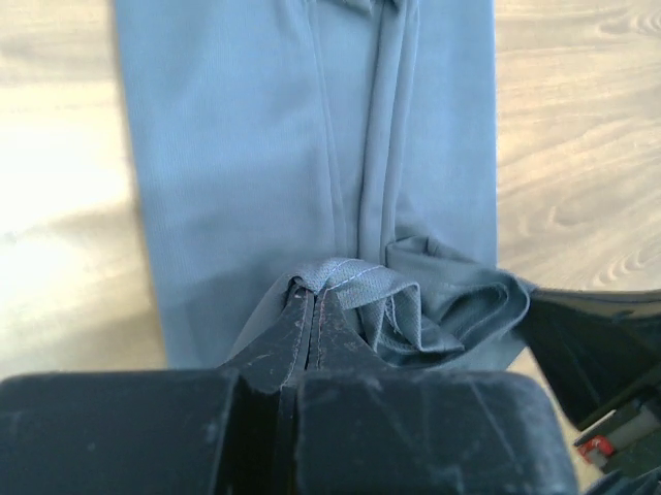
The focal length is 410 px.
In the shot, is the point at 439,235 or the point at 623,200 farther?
the point at 623,200

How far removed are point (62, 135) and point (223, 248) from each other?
0.081 m

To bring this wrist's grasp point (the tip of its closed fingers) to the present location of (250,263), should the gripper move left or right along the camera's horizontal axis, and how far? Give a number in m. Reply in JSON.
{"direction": "left", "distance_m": 0.035}

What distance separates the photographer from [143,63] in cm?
17.9

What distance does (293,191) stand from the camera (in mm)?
207

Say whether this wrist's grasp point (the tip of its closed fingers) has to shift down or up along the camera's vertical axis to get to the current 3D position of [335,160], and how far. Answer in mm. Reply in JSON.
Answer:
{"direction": "up", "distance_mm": 66}

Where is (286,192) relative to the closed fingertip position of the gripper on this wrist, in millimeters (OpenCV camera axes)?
(-18, -47, 56)

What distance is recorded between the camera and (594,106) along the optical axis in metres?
0.336

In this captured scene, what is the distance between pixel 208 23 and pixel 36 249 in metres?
0.127

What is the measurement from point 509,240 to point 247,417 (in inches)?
11.45

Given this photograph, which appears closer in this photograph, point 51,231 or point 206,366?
point 51,231

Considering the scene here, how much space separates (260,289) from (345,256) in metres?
0.050

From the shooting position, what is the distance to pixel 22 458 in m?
0.030

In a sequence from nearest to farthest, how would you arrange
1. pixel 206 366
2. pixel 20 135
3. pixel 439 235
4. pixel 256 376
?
pixel 256 376, pixel 20 135, pixel 206 366, pixel 439 235

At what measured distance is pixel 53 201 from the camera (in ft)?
0.551

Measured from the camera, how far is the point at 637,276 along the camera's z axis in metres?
0.386

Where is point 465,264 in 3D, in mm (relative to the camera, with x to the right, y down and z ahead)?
(73, 6, 223)

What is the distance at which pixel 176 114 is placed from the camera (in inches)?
7.26

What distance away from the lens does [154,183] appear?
18.3 cm

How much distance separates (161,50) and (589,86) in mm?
330

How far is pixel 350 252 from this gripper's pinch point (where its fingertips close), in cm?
7.9

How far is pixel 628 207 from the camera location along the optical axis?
37.0cm

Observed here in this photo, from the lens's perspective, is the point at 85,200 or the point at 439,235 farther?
the point at 439,235

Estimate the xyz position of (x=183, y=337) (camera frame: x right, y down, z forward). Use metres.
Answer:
(-0.071, 0.040, 0.192)

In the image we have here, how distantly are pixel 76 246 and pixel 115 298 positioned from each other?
0.090 ft

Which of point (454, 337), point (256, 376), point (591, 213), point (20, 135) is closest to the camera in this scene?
point (256, 376)

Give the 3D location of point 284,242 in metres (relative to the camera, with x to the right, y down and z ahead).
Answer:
(-0.025, -0.005, 0.207)
